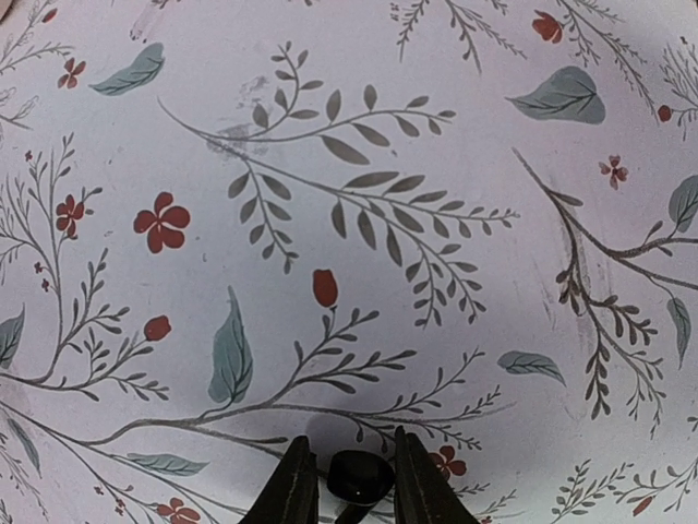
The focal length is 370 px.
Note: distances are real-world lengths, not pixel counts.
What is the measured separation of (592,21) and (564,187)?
2.53 inches

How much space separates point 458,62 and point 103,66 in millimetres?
110

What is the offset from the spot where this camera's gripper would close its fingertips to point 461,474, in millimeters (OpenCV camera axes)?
(32, 11, 1)

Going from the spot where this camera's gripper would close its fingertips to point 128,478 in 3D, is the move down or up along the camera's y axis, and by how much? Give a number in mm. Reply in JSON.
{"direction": "down", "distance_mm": 22}

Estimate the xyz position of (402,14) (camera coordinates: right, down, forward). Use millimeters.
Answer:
(15, -70, 90)

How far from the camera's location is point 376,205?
3.62 inches

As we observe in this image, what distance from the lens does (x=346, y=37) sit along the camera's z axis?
0.09m

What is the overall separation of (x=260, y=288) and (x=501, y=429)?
79mm

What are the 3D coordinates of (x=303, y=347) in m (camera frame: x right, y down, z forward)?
(-0.012, 0.023, 0.093)

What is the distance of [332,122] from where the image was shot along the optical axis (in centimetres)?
9.1

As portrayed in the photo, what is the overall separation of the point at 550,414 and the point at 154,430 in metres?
0.12

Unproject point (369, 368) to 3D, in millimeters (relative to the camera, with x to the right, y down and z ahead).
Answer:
(5, 28, 93)

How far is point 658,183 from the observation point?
9.1 cm

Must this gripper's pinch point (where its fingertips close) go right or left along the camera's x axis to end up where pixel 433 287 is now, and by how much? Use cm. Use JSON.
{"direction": "right", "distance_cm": 2.0}

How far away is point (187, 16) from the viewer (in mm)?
90

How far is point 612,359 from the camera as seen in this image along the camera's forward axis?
93 mm

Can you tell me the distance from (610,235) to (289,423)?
0.11 metres

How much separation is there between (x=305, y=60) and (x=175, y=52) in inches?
1.60

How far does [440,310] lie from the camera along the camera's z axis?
0.09 m

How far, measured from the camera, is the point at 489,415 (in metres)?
0.09

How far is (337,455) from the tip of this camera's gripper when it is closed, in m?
0.005

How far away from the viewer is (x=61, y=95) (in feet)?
0.30
